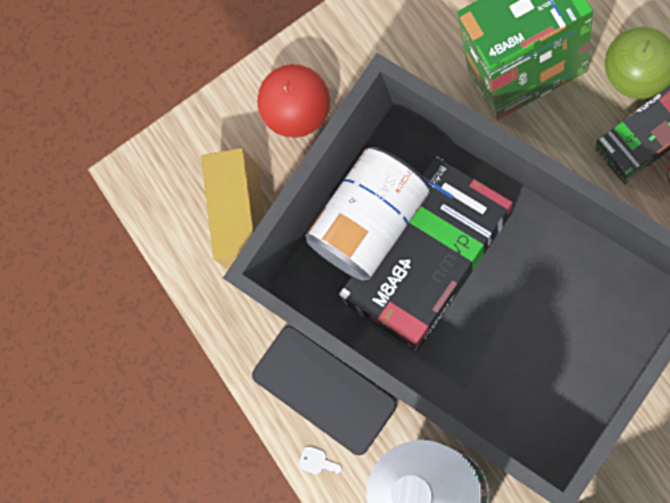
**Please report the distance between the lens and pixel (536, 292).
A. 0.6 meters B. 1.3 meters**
B. 1.3 meters

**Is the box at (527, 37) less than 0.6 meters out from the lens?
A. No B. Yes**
A. No

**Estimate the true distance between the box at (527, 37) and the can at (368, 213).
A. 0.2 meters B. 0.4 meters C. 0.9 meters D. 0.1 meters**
A. 0.2 meters

